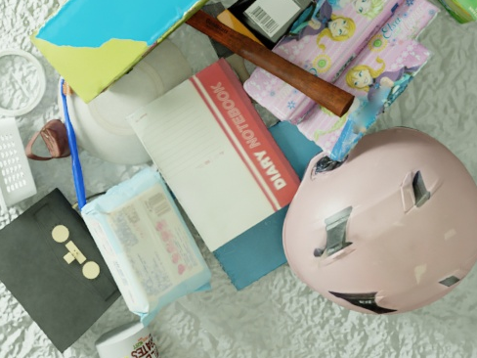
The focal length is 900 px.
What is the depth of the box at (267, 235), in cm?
119.4
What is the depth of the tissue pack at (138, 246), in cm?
117.9
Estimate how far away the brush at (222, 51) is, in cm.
120.1
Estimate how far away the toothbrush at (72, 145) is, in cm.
119.7
